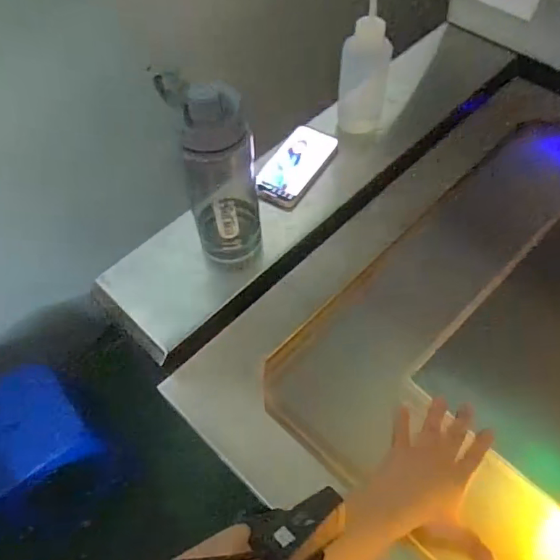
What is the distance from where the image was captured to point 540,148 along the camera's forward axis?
0.912 m

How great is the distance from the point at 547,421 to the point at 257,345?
73.2 centimetres

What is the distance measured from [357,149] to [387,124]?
19.7 centimetres

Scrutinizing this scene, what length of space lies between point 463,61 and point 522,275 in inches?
18.14

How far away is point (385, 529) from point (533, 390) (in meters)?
0.724

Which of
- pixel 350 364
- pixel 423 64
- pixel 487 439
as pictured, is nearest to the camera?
pixel 487 439

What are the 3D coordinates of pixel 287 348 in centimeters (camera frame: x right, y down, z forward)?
(1.1, 9.4, 64.8)

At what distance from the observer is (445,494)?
1.752ft

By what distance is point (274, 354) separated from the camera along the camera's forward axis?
636 millimetres

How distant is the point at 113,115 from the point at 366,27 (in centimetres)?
55.7

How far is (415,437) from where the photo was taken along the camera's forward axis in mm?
577

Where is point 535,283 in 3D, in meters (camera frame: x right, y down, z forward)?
(0.526, 0.008, 1.000)

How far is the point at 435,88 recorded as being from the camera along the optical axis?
40.83 inches

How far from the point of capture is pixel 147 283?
2.263 feet

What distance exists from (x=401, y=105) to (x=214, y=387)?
0.746 m

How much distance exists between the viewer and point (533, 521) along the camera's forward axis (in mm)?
821

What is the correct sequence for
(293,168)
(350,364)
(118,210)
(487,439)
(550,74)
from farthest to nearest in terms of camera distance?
(118,210), (550,74), (293,168), (350,364), (487,439)

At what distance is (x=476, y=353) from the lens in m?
1.107

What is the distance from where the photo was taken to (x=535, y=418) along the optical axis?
3.382ft

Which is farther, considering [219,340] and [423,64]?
[423,64]

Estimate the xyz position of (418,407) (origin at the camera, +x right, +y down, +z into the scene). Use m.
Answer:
(0.174, 0.161, 0.602)

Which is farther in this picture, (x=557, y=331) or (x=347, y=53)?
(x=557, y=331)

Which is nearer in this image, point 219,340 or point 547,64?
point 219,340
